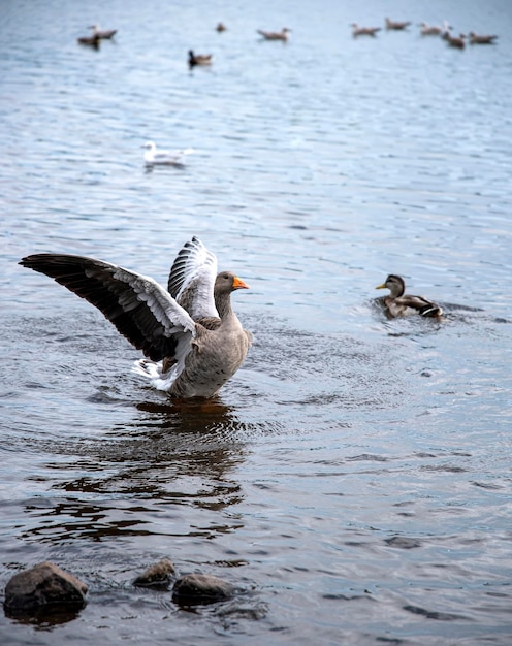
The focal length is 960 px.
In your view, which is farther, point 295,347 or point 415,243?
point 415,243

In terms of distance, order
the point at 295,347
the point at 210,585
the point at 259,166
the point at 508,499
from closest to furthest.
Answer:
the point at 210,585 → the point at 508,499 → the point at 295,347 → the point at 259,166

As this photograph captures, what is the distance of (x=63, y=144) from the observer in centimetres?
2225

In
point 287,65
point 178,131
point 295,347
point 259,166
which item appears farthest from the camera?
point 287,65

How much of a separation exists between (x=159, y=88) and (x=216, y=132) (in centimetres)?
848

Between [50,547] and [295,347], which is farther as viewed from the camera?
[295,347]

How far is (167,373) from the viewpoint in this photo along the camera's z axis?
9992mm

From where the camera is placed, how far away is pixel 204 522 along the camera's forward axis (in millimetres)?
6914

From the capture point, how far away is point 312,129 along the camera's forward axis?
25984 millimetres

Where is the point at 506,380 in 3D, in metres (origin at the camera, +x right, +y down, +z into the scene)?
(2.71, 0.62, 10.39)

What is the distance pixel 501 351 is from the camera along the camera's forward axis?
1145 cm

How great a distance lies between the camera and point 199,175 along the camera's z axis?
21.0m

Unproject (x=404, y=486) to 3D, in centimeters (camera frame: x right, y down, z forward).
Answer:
(119, 131, 769)

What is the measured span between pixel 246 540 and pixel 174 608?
109 cm

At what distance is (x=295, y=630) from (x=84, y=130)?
20034 mm

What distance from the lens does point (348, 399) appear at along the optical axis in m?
9.59

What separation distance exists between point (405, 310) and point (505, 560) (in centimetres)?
643

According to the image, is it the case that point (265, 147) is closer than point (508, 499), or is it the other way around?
point (508, 499)

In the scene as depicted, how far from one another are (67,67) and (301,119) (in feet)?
38.4

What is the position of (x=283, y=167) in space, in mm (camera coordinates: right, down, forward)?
(615, -3494, 21594)

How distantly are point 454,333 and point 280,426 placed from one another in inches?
161

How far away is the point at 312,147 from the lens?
934 inches

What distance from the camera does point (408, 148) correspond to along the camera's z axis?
80.0 ft
